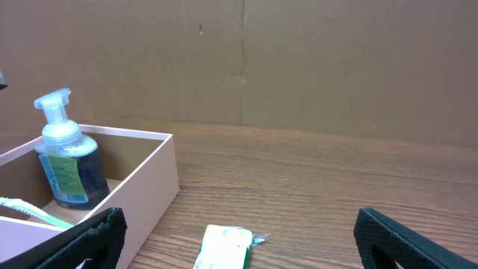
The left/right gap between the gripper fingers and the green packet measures 0.9cm to the left.
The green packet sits 28.1cm from the camera.
